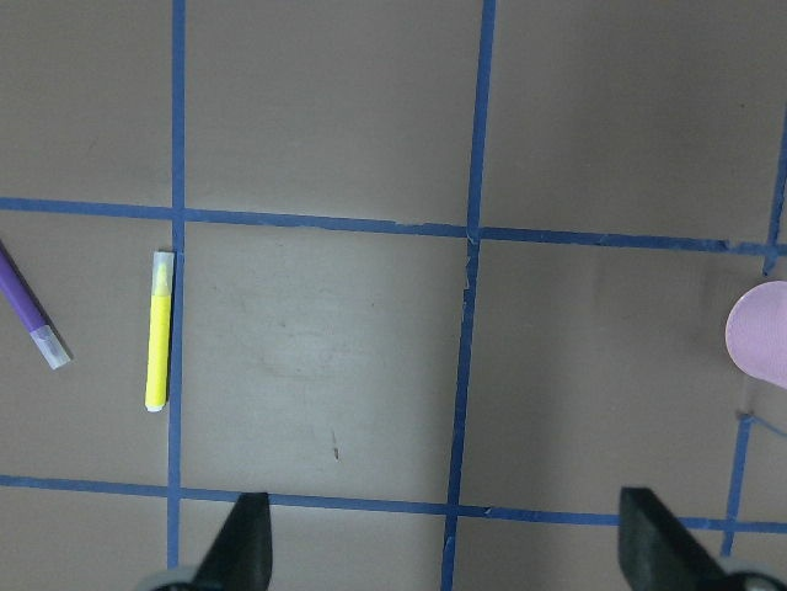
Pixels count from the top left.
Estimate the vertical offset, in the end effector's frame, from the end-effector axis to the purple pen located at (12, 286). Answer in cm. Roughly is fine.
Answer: Up 3 centimeters.
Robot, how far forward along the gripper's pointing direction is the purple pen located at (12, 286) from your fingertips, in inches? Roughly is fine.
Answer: Approximately 12 inches.
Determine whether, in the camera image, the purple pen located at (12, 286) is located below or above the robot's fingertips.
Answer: Above.
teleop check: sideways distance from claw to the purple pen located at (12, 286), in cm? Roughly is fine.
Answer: Left 33 centimeters.
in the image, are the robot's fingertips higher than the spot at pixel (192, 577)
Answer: Yes.
